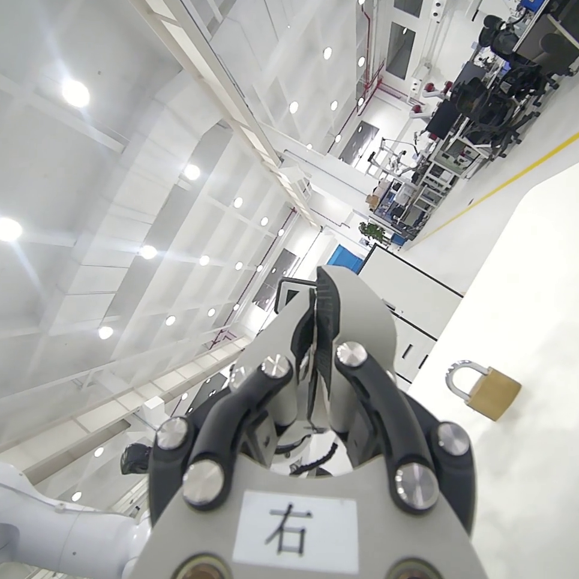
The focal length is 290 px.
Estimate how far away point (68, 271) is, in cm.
357.4
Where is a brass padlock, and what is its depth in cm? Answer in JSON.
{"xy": [485, 389], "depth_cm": 29.3}
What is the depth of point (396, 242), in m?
6.655
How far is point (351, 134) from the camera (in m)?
7.091
